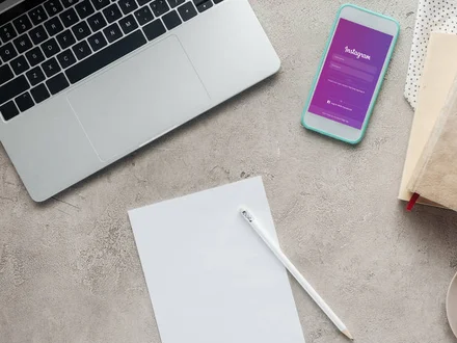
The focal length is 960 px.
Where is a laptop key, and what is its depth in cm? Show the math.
Location: (106, 56)
Edges: (68, 77), (143, 35)
Span in the image = √((143 - 68)² + (77 - 35)²) = 86 px
True span ≈ 9.2 cm
Depth = focal length · true span / span in the image = 960 · 9.2 / 86 = 102.7 cm
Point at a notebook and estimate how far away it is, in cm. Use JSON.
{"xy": [218, 289], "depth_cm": 105.6}
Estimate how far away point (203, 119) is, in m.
1.059
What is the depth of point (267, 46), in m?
1.035
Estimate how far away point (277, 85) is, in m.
1.060
